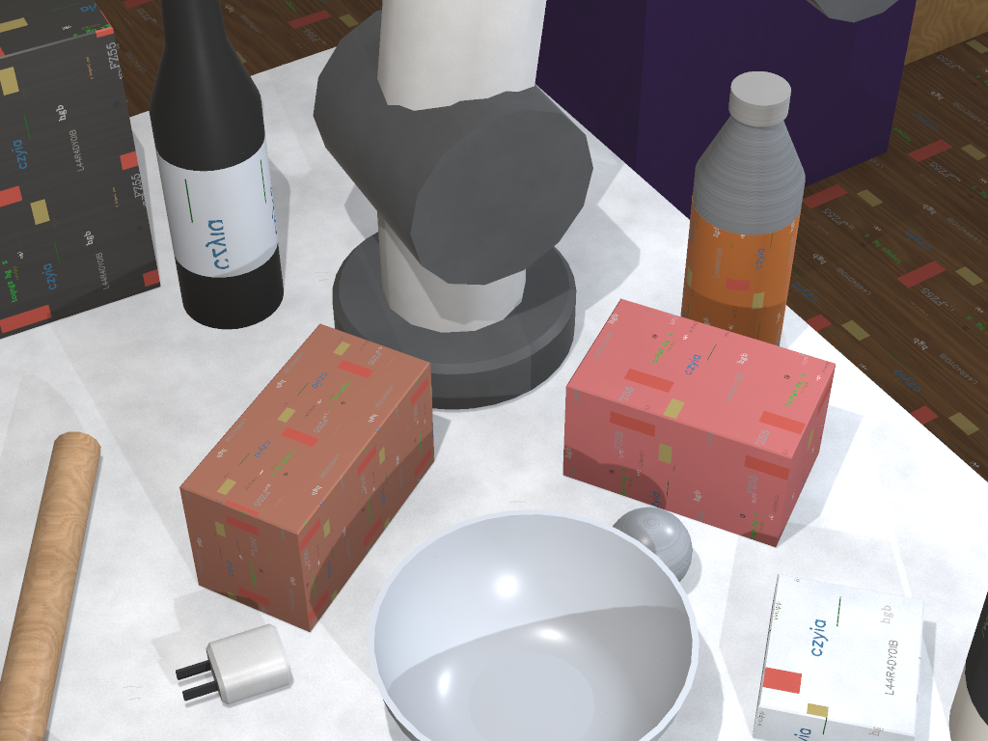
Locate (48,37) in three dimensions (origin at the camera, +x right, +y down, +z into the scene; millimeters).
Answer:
(-231, -173, 882)

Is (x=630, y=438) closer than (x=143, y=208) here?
Yes

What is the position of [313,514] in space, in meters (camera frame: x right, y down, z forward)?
(-0.084, 0.067, 0.787)

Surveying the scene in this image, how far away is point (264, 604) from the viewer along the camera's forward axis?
0.83m

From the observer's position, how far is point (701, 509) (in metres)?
0.87

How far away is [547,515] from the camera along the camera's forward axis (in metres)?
0.81

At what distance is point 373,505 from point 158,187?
1.094 feet

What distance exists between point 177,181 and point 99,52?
0.08 m

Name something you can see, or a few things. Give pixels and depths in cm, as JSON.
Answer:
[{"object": "bottle", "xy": [745, 215], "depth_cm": 87.4}, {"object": "box", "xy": [839, 665], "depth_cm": 78.4}]

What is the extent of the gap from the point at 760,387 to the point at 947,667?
16.3 cm

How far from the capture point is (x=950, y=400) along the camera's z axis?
6.652 ft

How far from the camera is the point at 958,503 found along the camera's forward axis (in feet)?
2.92

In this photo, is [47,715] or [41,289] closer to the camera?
[47,715]

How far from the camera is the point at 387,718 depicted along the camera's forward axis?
79.5 centimetres

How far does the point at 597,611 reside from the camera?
81.6 centimetres

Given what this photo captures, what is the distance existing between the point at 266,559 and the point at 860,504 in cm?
31.2

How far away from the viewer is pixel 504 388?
93.2cm
